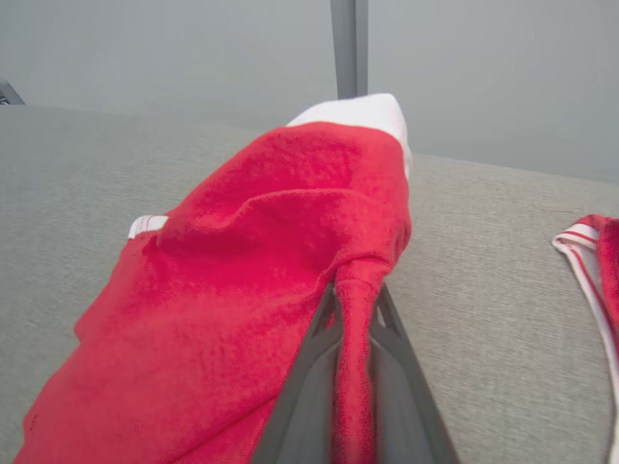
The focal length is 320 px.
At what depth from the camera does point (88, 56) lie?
30.54 inches

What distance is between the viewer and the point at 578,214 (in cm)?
20.4

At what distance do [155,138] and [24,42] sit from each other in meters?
0.811

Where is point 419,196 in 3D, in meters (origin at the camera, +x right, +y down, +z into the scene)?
(0.082, -0.027, 0.234)

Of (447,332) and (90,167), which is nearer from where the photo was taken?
(447,332)

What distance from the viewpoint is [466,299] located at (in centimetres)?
16.5

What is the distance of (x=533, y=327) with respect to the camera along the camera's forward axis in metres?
0.148

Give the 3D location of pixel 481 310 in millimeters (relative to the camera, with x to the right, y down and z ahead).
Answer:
(92, 42, 158)

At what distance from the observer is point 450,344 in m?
0.148

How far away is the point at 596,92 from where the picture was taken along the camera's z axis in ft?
1.281

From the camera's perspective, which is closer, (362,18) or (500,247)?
(500,247)

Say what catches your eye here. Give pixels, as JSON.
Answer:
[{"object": "garment", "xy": [246, 289]}]

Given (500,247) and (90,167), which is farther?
(90,167)

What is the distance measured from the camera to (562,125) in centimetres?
43.6

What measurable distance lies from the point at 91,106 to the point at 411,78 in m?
0.830

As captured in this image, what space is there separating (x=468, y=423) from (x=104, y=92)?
100.7cm

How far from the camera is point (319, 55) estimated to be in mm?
548

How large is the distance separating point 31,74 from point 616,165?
1.321m
